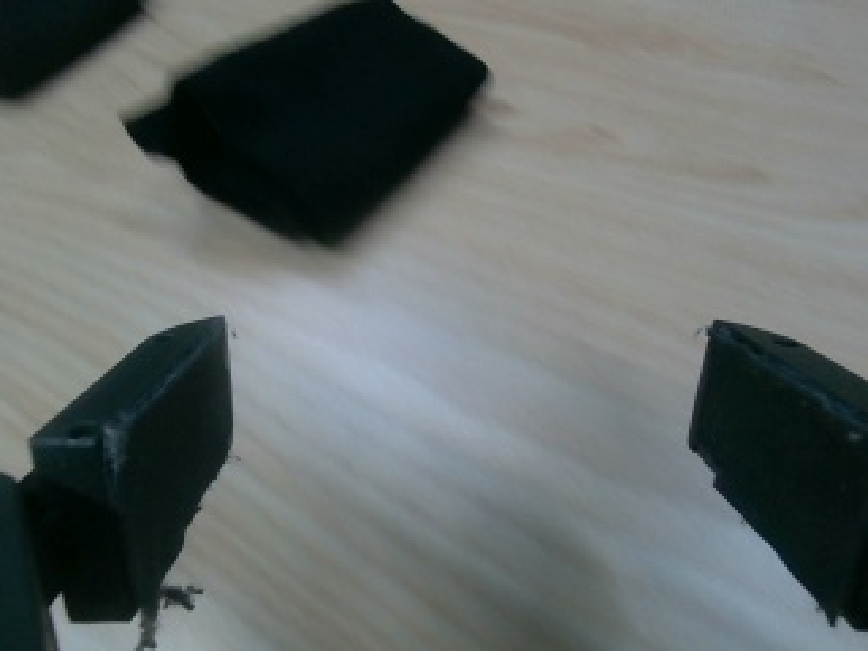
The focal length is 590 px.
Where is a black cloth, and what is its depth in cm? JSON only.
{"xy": [297, 128], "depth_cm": 17.5}
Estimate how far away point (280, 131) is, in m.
0.173
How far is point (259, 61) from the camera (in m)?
0.182
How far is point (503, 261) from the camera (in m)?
0.174
